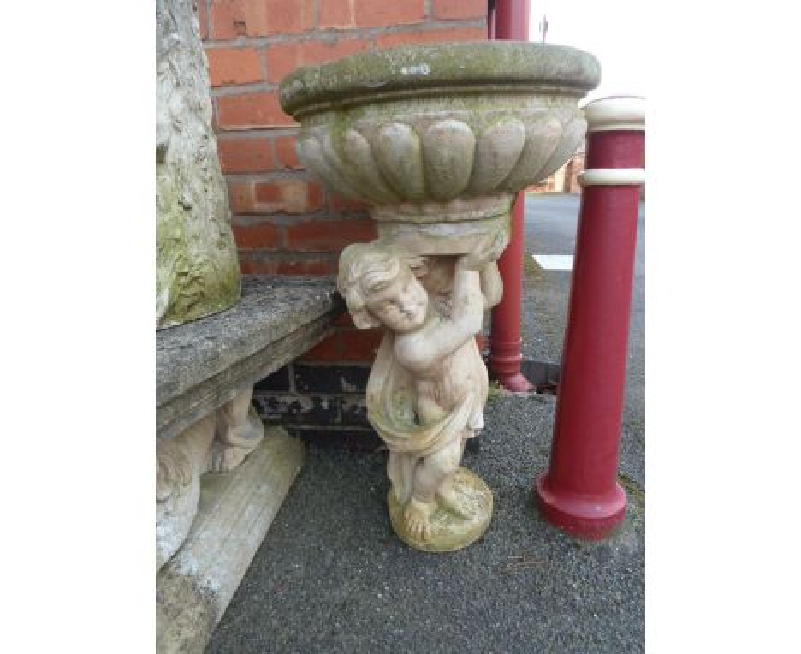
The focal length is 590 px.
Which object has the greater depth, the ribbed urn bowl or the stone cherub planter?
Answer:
stone cherub planter
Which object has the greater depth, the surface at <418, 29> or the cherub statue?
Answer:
surface at <418, 29>
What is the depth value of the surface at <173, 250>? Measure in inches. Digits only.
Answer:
36.1
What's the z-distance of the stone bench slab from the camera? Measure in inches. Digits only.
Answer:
34.7
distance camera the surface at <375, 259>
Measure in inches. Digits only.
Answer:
36.6
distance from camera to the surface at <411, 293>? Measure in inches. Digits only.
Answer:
37.8
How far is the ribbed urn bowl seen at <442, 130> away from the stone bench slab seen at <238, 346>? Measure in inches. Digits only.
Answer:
16.8
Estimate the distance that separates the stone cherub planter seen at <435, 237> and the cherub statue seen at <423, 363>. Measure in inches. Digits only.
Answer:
8.4
